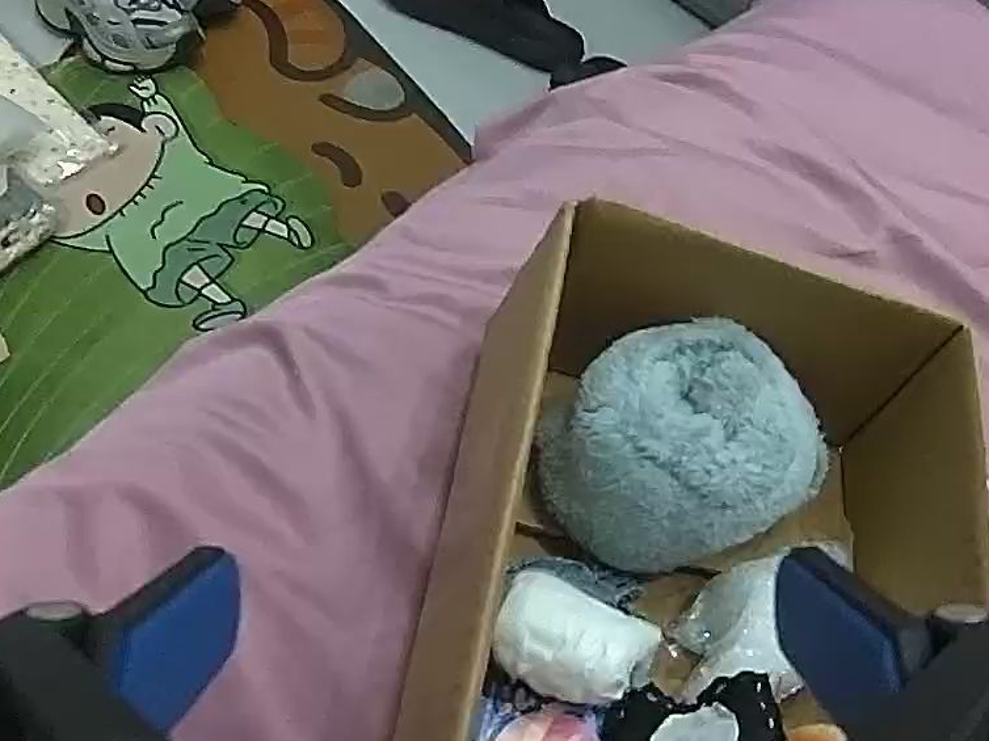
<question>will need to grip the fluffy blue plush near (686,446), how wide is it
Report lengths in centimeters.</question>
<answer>9.2</answer>
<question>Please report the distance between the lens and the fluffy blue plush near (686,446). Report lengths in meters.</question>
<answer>0.293</answer>
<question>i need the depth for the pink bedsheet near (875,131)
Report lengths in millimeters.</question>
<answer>530</answer>
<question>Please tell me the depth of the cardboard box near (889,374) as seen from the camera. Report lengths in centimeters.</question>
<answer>34.6</answer>
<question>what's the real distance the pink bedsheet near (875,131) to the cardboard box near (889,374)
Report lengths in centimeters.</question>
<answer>23.6</answer>
